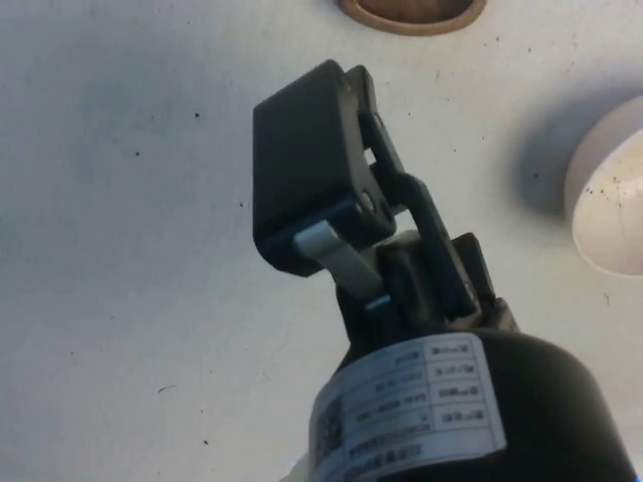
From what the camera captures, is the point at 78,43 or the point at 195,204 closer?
the point at 78,43

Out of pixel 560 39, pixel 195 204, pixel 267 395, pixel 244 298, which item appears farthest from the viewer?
pixel 267 395

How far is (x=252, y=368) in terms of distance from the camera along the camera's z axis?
492mm

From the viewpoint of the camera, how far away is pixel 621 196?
0.398m

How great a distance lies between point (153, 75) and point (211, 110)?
0.116ft

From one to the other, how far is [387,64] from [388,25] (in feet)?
0.131

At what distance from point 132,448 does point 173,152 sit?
0.313m

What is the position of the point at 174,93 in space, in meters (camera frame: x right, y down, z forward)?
(-0.081, -0.086, 0.335)

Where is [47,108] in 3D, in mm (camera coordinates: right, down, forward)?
(-150, -78, 334)

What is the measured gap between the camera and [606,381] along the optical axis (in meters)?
0.543

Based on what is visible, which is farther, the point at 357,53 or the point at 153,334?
the point at 153,334

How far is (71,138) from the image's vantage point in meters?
0.347

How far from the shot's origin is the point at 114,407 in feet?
1.672

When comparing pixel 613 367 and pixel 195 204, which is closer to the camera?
pixel 195 204

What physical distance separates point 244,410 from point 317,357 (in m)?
0.089

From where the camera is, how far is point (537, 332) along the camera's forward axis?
0.493 meters

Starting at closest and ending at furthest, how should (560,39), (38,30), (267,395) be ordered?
(38,30) < (560,39) < (267,395)

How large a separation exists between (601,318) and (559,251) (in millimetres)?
91

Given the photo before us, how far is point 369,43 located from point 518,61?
0.085m

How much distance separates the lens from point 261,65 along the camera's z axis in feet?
1.077

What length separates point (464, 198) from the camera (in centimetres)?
39.8

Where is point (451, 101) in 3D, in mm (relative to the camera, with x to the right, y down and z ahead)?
(74, -86, 352)

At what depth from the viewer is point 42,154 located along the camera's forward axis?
352 mm
